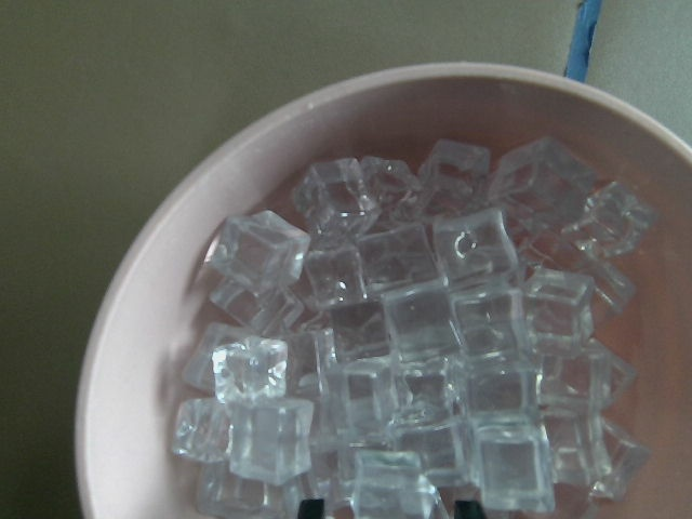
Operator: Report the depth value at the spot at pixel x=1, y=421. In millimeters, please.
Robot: 222
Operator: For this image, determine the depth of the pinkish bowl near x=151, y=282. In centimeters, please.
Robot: 13.8
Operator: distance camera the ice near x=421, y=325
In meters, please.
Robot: 0.170
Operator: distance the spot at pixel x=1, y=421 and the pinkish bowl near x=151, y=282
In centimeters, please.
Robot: 14.7
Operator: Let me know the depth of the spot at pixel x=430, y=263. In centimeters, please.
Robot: 17.0
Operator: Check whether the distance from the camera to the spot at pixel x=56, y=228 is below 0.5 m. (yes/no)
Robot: Yes
